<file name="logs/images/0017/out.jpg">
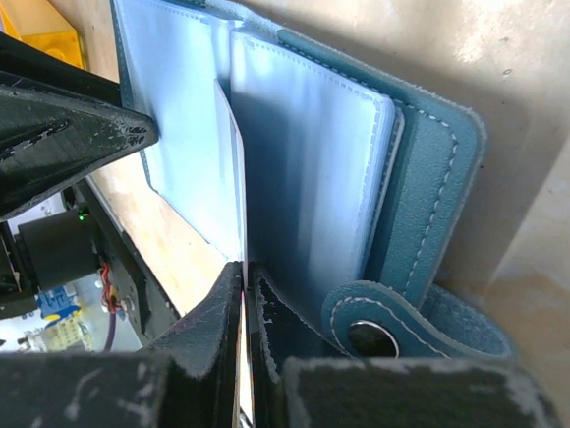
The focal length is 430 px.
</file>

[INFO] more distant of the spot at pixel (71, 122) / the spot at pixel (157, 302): spot at pixel (157, 302)
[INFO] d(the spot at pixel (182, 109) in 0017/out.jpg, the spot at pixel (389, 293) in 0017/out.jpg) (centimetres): 11
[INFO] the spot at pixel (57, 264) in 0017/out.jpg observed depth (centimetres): 35
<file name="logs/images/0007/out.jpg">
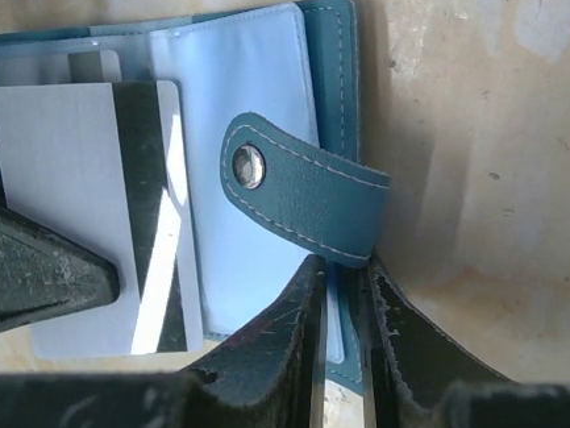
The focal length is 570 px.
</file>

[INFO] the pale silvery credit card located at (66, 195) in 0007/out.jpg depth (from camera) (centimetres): 18
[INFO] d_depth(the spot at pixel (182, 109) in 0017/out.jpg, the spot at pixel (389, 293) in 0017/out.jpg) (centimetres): 7
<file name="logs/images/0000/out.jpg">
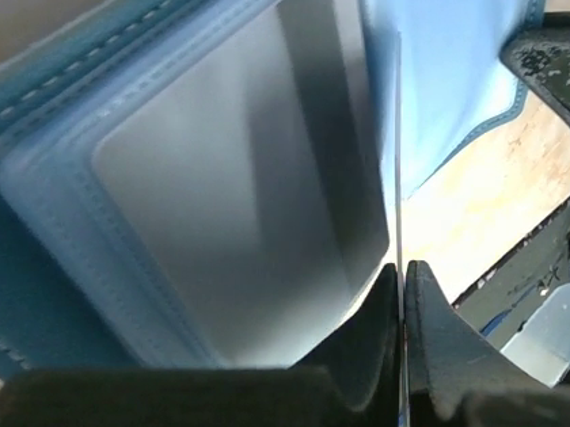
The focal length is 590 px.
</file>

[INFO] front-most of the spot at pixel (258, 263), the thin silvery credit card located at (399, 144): spot at pixel (258, 263)
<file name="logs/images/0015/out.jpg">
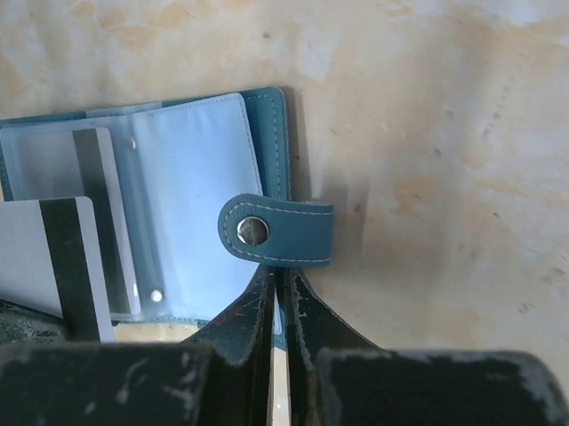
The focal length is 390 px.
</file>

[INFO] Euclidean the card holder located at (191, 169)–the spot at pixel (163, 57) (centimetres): 5
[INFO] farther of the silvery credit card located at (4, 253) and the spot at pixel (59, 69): spot at pixel (59, 69)
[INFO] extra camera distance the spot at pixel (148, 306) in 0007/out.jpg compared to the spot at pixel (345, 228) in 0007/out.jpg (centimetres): 7
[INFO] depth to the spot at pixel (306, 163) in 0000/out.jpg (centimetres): 11
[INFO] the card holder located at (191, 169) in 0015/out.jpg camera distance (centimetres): 15
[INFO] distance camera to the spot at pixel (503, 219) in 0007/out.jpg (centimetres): 12
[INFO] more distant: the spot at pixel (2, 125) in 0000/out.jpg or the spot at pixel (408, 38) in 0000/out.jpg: spot at pixel (408, 38) in 0000/out.jpg
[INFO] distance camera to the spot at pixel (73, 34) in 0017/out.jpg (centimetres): 25
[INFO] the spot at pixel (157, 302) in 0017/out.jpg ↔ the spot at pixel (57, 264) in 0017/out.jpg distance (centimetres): 10
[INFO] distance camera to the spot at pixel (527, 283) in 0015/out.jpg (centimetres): 12
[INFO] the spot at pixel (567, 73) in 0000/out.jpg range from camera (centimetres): 16
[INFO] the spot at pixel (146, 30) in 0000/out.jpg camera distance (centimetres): 8
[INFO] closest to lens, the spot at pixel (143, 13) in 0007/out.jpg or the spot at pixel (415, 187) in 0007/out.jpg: spot at pixel (415, 187) in 0007/out.jpg
